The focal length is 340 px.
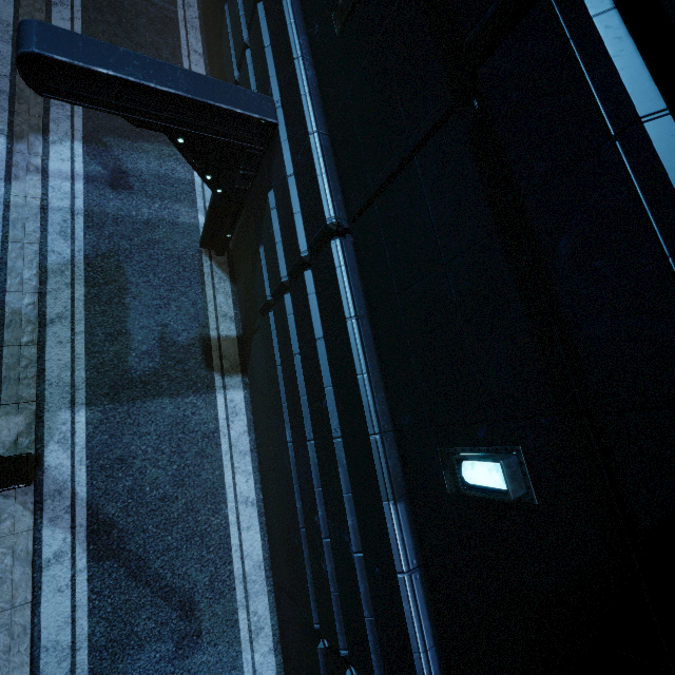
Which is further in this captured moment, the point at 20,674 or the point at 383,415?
the point at 20,674

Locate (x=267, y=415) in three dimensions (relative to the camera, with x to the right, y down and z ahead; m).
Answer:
(-1.68, 1.86, 8.09)

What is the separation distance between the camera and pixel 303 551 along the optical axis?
6.02m

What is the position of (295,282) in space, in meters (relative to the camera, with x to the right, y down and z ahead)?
(-0.72, -0.95, 5.80)

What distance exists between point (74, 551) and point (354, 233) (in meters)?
8.27

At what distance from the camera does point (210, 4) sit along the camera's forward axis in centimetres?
1149

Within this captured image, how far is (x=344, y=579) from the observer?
4785 mm

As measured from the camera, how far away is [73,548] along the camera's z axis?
6805 mm

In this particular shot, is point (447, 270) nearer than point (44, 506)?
Yes

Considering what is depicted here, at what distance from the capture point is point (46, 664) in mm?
6207

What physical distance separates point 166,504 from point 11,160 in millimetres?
9170

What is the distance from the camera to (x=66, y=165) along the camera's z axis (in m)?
8.87

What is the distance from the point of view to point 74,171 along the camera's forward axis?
8.91 meters

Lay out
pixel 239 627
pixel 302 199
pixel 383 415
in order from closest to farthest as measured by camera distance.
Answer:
pixel 383 415
pixel 302 199
pixel 239 627

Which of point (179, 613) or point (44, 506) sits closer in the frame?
point (44, 506)

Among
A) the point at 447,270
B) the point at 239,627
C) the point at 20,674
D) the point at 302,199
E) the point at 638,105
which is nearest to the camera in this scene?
the point at 638,105

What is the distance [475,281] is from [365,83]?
10.1ft

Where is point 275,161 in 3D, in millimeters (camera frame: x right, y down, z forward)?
(-1164, -3313, 6367)

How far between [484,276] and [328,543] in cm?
467

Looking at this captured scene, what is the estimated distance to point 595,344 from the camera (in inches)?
80.0

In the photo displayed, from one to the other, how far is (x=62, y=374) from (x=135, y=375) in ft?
4.60

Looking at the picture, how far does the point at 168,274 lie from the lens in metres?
9.28

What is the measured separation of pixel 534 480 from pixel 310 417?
11.5 ft
